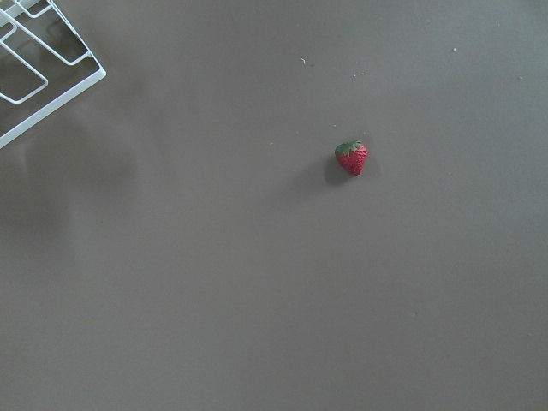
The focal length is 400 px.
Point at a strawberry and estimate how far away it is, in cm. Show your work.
Pixel: (351, 154)
Endpoints: (341, 144), (362, 165)
Apparent span = √((362 − 341)² + (165 − 144)²) = 30 px
Physical span ≈ 3.1 cm
Distance from the camera = focal length × physical span / apparent span = 400 × 3.1 / 30 = 41.3 cm
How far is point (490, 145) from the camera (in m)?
0.44
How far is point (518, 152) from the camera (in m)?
0.44
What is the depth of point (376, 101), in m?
0.45
